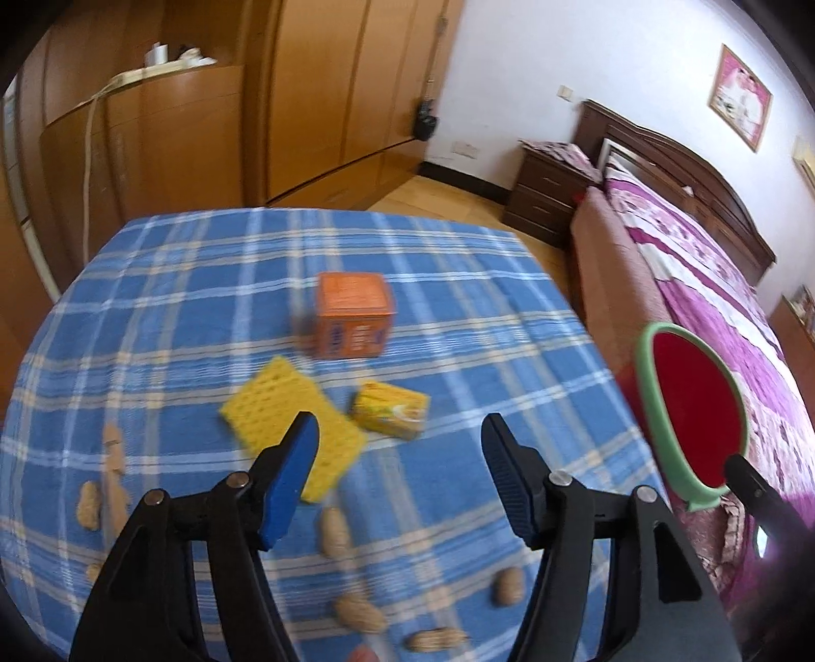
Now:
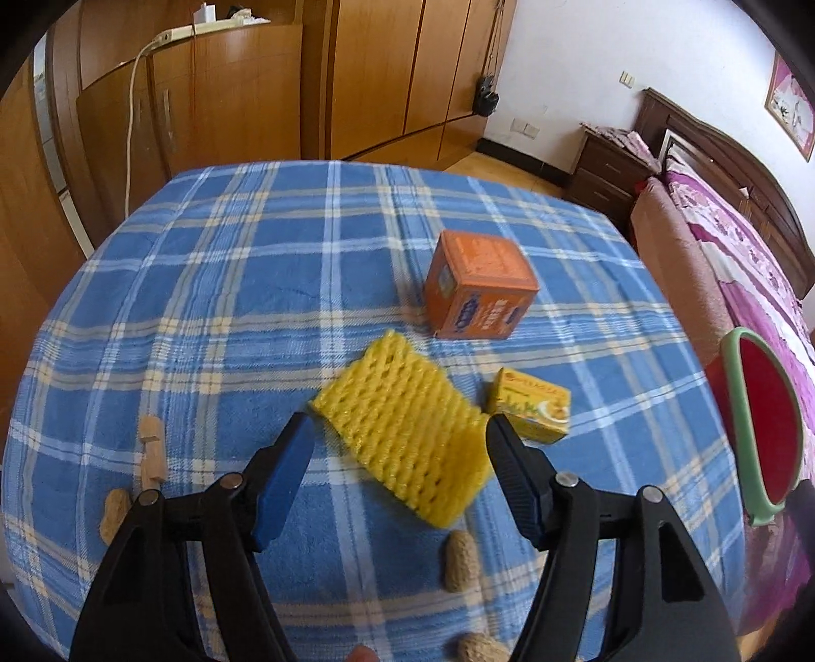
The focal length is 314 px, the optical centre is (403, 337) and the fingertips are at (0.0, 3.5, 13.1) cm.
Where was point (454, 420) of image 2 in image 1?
[320, 421]
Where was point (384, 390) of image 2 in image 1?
[270, 400]
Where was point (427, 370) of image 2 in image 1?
[304, 385]
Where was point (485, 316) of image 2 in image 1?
[351, 340]
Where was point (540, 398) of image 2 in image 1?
[397, 402]
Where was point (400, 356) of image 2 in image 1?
[284, 374]
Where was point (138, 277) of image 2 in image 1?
[99, 318]
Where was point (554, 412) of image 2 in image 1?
[409, 413]
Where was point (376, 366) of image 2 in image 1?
[265, 383]
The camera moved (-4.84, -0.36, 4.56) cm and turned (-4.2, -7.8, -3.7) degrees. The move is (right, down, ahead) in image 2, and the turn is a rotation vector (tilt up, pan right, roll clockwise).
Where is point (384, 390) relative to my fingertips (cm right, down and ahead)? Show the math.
Match in image 1: (270, 400)
Lens distortion: too large to triangulate
Depth: about 13.7 cm
Right of the camera = (x - centre x) * depth / focal length = (384 - 403) * 13.7 / 314 = -0.8 cm
Down from the camera = (y - centre y) * depth / focal length = (390 - 337) * 13.7 / 314 = 2.3 cm
From the fingertips = (right, down, depth) - fingertips = (-0.8, 2.3, 13.7) - (0.0, 3.5, 13.1) = (-0.8, -1.2, 0.6) cm
If I closed now, would that point be between the fingertips? maybe
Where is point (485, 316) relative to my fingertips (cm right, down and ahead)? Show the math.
Match in image 1: (351, 340)
Lens distortion: small
Without the rotation = (351, 340) rotated by (4.2, 7.8, 3.7) degrees = (395, 315)
Parallax in x = 395 - 485 = -90 px
Pixels from centre = 395 - 403 = -8 px
Depth = (focal length * move right - pixels from centre * move ahead) / parallax = (314 * (-4.84) - (-8) * 4.56) / (-90) = (-1519.76 - (-36.48)) / (-90) = -1483.28 / (-90) = 16.5 cm
Right of the camera = (x - centre x) * depth / focal length = (485 - 403) * 16.5 / 314 = 4.3 cm
Down from the camera = (y - centre y) * depth / focal length = (316 - 337) * 16.5 / 314 = -1.1 cm
From the fingertips = (right, down, depth) - fingertips = (4.3, -1.1, 16.5) - (0.0, 3.5, 13.1) = (4.3, -4.6, 3.4) cm
If I closed now, would that point be between the fingertips? no
